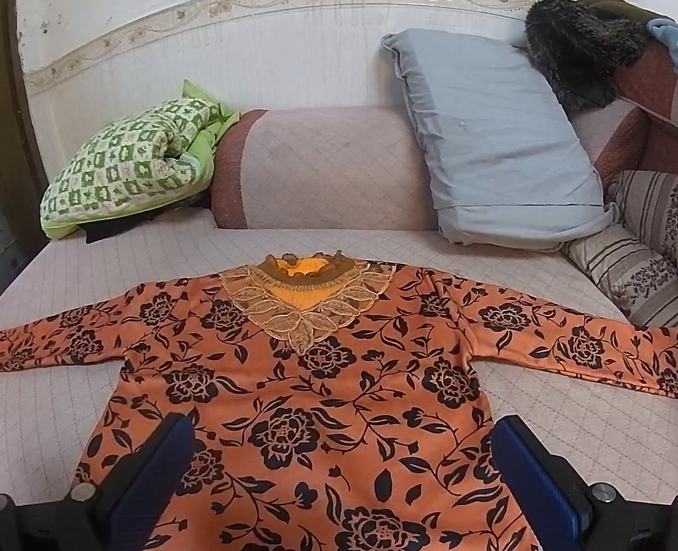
Is the quilted bed cover at (60, 423) more distant from the camera than 0.7 m? Write 1 for yes and 0 for no.
0
how far is it the bolster at (322, 173) to the quilted bed cover at (60, 423)
Answer in a sentence.
It's about 0.66 m.
Estimate the distance between the camera and the bolster at (322, 173). Tell me briefly.
Estimated at 0.73 m.
